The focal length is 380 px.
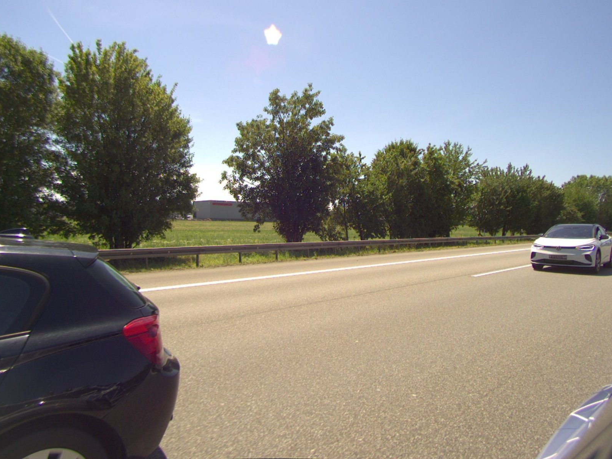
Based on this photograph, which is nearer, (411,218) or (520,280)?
(520,280)

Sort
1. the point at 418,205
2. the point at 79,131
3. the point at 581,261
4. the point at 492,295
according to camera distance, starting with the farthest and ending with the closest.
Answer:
the point at 418,205 → the point at 79,131 → the point at 581,261 → the point at 492,295

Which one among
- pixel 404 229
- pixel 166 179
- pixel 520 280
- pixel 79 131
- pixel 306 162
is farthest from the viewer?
pixel 404 229

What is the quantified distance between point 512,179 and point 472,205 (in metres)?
13.3

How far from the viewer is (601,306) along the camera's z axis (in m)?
7.40

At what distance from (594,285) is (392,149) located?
23.6 metres

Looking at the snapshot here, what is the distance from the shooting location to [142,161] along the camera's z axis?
51.3 ft

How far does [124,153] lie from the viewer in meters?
15.2

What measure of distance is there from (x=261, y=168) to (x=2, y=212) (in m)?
14.1

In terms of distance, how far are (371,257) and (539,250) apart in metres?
6.33

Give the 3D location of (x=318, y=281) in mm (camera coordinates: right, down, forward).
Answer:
(310, 1321, 10042)

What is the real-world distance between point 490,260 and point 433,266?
428 centimetres

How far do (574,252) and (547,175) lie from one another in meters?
50.4

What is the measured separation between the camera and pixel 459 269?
13.3 metres

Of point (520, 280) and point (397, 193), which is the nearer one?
point (520, 280)

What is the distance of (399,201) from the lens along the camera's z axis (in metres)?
30.8

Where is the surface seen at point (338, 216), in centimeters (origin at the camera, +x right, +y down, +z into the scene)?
(248, -99, 2997)

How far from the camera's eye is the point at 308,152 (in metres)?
23.2

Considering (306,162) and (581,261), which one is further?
(306,162)

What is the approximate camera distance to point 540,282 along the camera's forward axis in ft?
34.0

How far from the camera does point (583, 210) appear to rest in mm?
79252

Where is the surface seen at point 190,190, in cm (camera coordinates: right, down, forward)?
(-597, -193, 1916)

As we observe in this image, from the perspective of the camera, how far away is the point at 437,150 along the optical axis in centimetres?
3436
